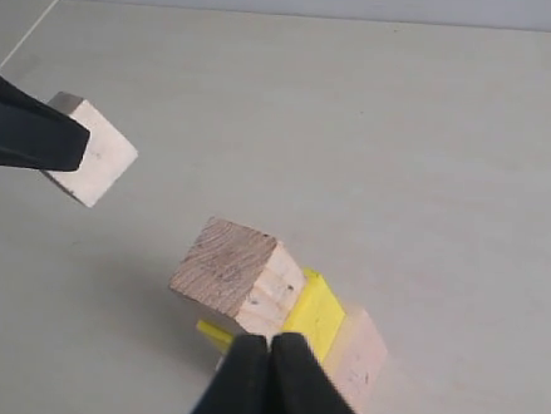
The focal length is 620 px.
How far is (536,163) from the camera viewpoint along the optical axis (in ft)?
1.720

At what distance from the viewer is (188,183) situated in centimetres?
65.7

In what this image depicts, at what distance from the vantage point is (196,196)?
643 millimetres

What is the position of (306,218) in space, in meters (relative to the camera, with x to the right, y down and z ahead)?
(0.029, 0.011, 0.575)

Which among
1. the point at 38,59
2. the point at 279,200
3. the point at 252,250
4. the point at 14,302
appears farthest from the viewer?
the point at 38,59

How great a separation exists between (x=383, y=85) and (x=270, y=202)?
6.65 inches

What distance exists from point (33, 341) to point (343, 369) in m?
0.352

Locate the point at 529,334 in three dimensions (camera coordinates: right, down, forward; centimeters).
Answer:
(18.0, 9.1, 44.8)

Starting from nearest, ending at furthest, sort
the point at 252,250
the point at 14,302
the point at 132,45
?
1. the point at 252,250
2. the point at 14,302
3. the point at 132,45

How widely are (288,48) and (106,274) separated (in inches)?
12.98

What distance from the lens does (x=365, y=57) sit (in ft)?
2.197

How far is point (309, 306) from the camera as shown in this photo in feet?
1.216

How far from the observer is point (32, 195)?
0.740 m

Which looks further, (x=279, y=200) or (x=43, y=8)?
(x=43, y=8)

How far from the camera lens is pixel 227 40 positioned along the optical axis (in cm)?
77.3

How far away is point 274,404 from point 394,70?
1.921 feet

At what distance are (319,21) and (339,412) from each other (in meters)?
0.689

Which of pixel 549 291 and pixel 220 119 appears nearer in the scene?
pixel 549 291

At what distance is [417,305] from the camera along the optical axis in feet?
1.605

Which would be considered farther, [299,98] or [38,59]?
[38,59]

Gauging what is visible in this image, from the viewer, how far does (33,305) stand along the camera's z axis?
2.093 ft

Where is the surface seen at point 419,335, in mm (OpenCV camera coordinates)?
(110, 98, 475)

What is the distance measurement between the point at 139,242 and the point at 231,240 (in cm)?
31.2
